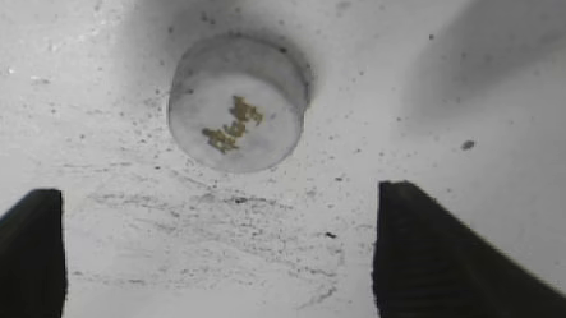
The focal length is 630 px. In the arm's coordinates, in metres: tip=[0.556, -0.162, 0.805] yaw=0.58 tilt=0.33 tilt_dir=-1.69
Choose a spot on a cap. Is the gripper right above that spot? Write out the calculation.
Cap: at (238, 105)
Going straight down, the gripper lands at: (239, 164)
Error right in the image ~ 0.000 m
Error up in the image ~ 0.016 m
Image right, in the arm's axes = (cos(yaw), sin(yaw)) = (cos(0.58), sin(0.58)) = (0.836, 0.548)
Image up, in the arm's axes = (-sin(yaw), cos(yaw)) = (-0.548, 0.836)
Move = error right * image right + error up * image up = 0.000 * (0.836, 0.548) + 0.016 * (-0.548, 0.836) = (-0.009, 0.013) m
Goal = tip + move = (0.556, -0.162) + (-0.009, 0.013) = (0.547, -0.149) m
Distance to move = sqrt((-0.009)**2 + 0.013**2) = 0.016 m
Lined up (within 0.02 m)? 0.016 < 0.02, so yes
